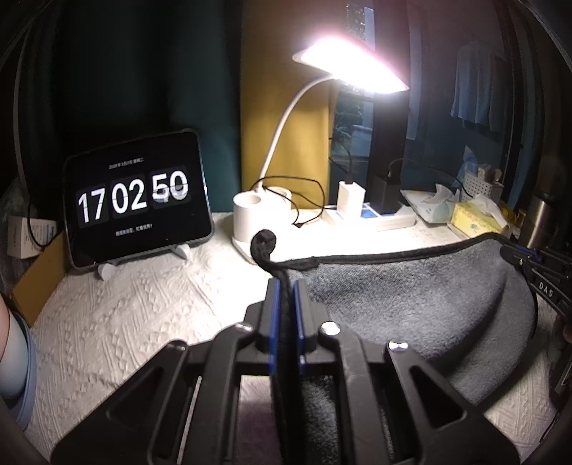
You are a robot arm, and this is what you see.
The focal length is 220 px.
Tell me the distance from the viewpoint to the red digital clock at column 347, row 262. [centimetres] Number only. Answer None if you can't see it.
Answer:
None
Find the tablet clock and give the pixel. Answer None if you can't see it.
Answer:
column 138, row 195
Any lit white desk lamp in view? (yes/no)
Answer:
Yes
